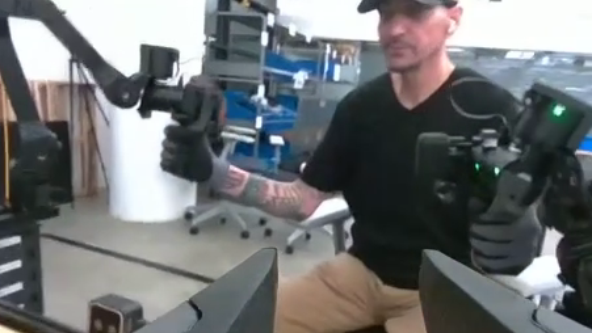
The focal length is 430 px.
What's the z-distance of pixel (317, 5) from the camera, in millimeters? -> 5153 millimeters
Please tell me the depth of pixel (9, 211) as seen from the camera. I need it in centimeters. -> 78.2 centimeters
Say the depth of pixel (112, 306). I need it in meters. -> 0.409 meters
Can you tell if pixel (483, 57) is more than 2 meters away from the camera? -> yes
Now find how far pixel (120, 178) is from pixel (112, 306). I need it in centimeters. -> 329.3 centimeters
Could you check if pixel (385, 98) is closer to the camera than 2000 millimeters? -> yes
